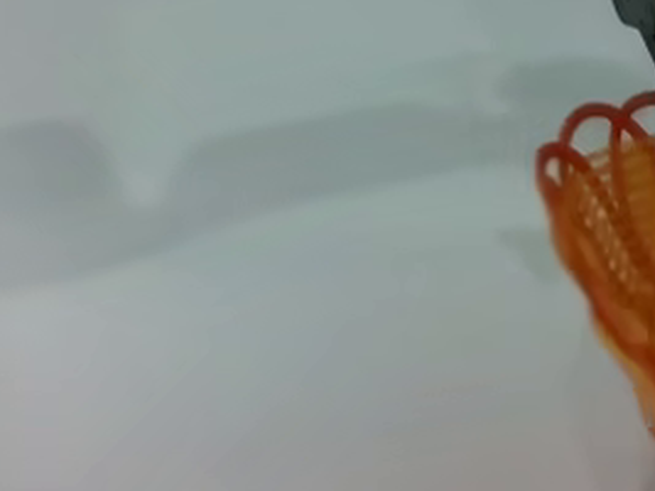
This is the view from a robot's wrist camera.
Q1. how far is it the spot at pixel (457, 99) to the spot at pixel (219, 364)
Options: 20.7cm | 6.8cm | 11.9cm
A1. 20.7cm

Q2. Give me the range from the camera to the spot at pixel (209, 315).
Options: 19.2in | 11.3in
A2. 19.2in

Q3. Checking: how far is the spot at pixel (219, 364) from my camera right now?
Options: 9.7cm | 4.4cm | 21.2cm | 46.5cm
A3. 46.5cm

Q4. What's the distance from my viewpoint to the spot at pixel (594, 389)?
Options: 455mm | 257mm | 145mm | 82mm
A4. 455mm

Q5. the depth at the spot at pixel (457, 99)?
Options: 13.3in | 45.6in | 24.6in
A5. 24.6in

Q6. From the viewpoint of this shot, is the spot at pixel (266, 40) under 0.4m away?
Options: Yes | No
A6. No

